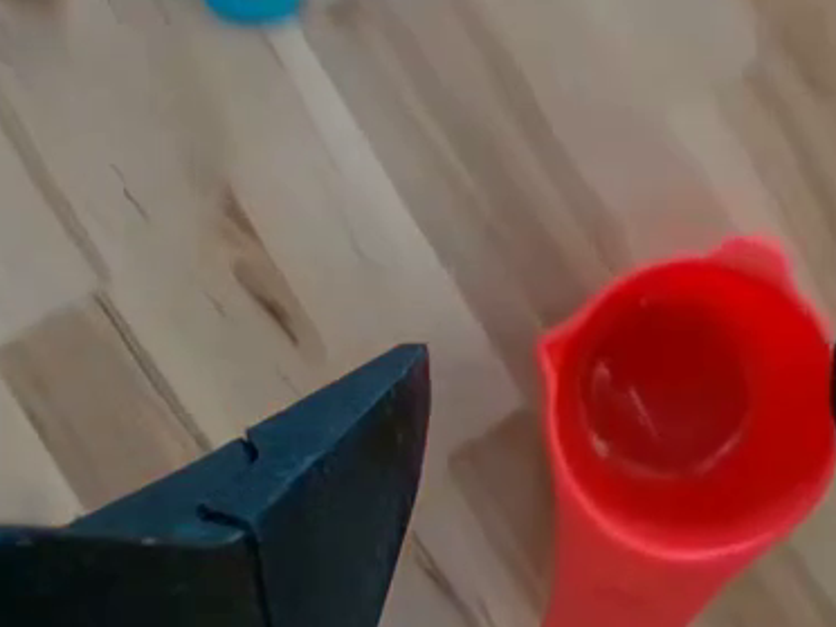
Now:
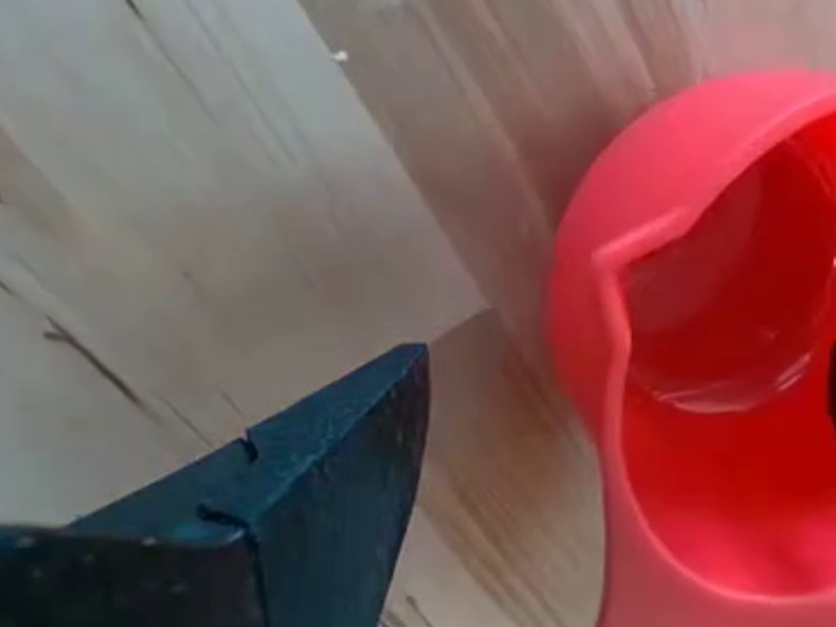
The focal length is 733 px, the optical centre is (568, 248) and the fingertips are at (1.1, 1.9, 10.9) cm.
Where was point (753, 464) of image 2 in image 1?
[684, 507]
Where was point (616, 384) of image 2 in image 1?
[551, 418]
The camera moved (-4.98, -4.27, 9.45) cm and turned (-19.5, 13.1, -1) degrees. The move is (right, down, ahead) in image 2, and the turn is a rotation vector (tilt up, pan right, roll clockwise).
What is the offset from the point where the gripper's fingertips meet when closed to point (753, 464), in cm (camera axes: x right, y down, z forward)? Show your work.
In image 1: (684, 507)
Lens distortion: small
Without the rotation = (684, 507) rotated by (19.5, -13.1, 1) degrees = (510, 246)
Parallax in x = 510 - 753 = -243 px
Pixels from centre = 510 - 568 = -58 px
Depth = (focal length * move right - pixels from centre * move ahead) / parallax = (733 * (-4.98) - (-58) * 9.45) / (-243) = (-3650.34 - (-548.1)) / (-243) = -3102.24 / (-243) = 12.8 cm
Right of the camera = (x - centre x) * depth / focal length = (753 - 568) * 12.8 / 733 = 3.2 cm
Down from the camera = (y - centre y) * depth / focal length = (464 - 248) * 12.8 / 733 = 3.8 cm
Offset = (right, down, depth) - fingertips = (3.2, 3.8, 12.8) - (1.1, 1.9, 10.9) = (2.1, 1.9, 1.9) cm
Is that point where the fingertips would close? no
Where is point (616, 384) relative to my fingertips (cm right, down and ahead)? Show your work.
In image 1: (551, 418)
Lens distortion: small
Without the rotation = (551, 418) rotated by (19.5, -13.1, 1) degrees = (379, 164)
Parallax in x = 379 - 616 = -237 px
Pixels from centre = 379 - 568 = -189 px
Depth = (focal length * move right - pixels from centre * move ahead) / parallax = (733 * (-4.98) - (-189) * 9.45) / (-237) = (-3650.34 - (-1786.05)) / (-237) = -1864.29 / (-237) = 7.9 cm
Right of the camera = (x - centre x) * depth / focal length = (616 - 568) * 7.9 / 733 = 0.5 cm
Down from the camera = (y - centre y) * depth / focal length = (384 - 248) * 7.9 / 733 = 1.5 cm
Offset = (right, down, depth) - fingertips = (0.5, 1.5, 7.9) - (1.1, 1.9, 10.9) = (-0.6, -0.4, -3.0) cm
Is that point where the fingertips would close? maybe
